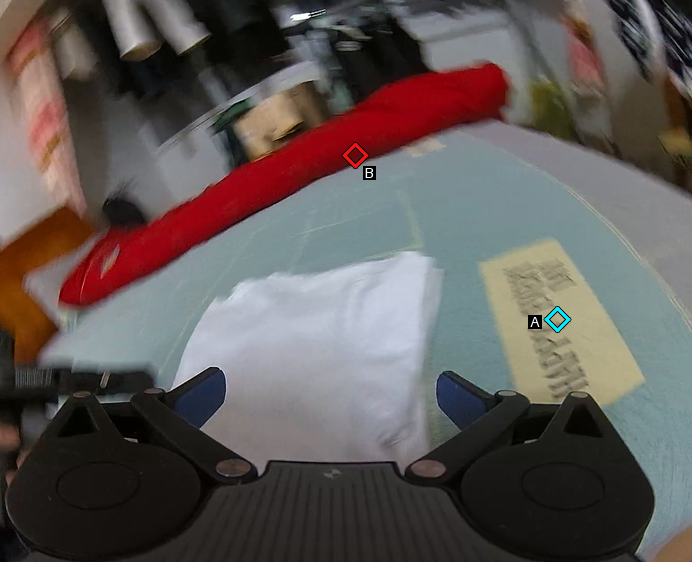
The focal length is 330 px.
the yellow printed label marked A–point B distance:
67.0 cm
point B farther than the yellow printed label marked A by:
57.4 cm
